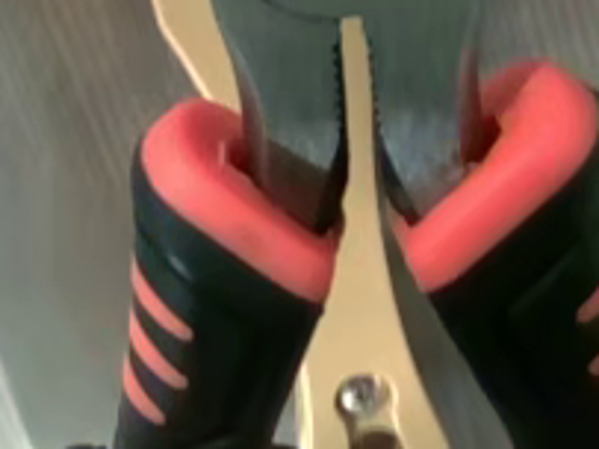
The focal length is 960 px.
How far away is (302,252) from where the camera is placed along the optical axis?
76 millimetres

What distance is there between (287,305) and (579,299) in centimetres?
2.2

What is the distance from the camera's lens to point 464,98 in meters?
0.077

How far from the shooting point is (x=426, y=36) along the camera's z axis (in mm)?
75

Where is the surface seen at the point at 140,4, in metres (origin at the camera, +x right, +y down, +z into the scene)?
(-0.028, -0.038, 0.162)

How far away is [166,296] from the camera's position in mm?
74

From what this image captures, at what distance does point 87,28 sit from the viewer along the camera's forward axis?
163mm

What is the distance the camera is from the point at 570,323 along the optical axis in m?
0.077

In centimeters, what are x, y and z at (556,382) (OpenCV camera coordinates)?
(2.0, 1.2, 7.9)

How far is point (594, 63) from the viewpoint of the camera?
16.8cm

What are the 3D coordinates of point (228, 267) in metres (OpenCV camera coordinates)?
(-0.006, 0.003, 0.073)

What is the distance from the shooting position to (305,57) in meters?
0.075

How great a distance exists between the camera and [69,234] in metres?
0.177
